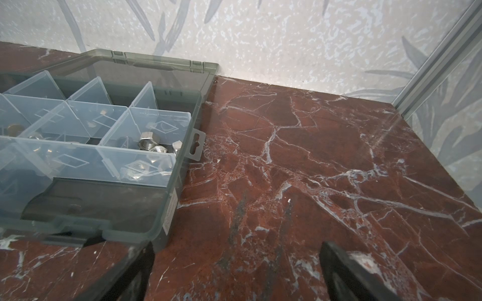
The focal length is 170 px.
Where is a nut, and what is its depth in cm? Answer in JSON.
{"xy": [149, 140], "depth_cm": 21.8}
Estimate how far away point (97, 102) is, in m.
0.241
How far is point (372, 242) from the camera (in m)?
0.180
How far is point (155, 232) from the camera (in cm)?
12.4
